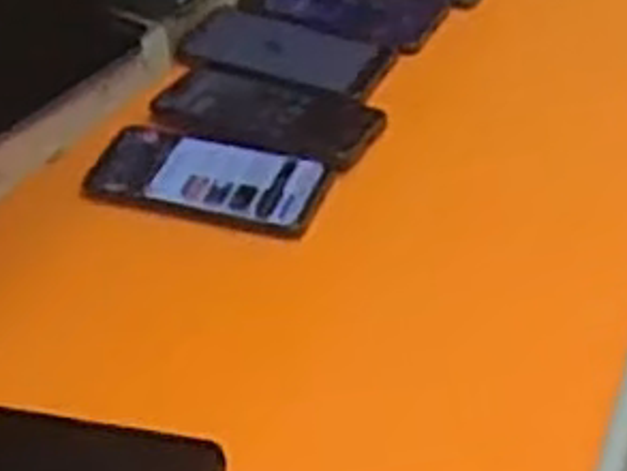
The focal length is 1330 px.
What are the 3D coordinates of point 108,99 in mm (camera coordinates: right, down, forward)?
(-163, -108, 1048)

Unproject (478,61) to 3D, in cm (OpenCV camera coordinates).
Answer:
(13.2, -14.0, 105.7)

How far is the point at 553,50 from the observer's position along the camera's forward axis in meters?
1.05

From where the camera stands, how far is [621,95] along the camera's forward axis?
3.270ft

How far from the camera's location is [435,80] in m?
1.04

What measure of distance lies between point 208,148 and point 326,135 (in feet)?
0.29

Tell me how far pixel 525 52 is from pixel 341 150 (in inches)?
7.19

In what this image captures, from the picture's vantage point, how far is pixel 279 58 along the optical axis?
109.0 centimetres

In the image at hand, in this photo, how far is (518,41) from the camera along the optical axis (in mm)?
1071

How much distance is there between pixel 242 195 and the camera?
96.4 cm

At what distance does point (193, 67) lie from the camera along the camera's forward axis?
1.08 meters

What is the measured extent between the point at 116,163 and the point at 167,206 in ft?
0.20

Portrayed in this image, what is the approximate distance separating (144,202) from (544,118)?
0.30 meters

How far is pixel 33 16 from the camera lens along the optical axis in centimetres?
122.0

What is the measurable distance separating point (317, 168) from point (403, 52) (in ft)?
0.54

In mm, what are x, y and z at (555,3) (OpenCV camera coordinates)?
(205, -196, 1112)

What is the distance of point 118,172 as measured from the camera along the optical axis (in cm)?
99.1
